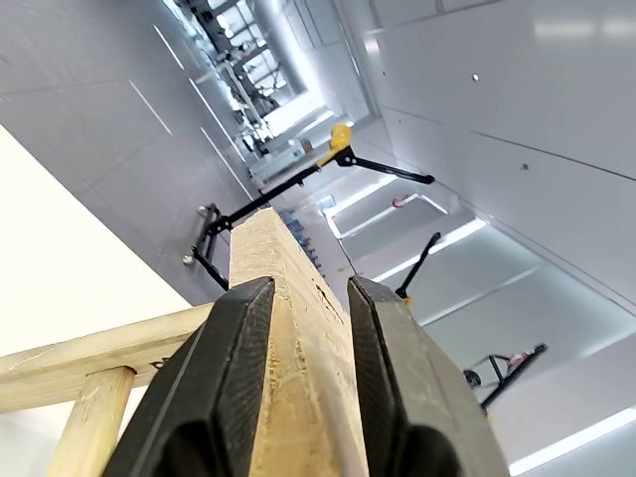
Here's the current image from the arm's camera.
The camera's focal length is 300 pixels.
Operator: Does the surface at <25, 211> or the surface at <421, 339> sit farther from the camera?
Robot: The surface at <25, 211>.
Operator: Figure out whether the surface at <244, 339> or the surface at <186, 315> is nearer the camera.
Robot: The surface at <244, 339>.
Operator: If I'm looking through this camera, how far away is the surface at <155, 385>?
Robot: 6.3 cm.
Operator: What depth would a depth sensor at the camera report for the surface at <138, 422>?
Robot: 6.0 cm.
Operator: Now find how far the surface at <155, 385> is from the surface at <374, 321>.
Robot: 4.9 cm.
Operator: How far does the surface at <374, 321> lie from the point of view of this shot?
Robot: 7.2 cm.
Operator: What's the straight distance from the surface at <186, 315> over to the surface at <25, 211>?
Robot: 29.2 cm.
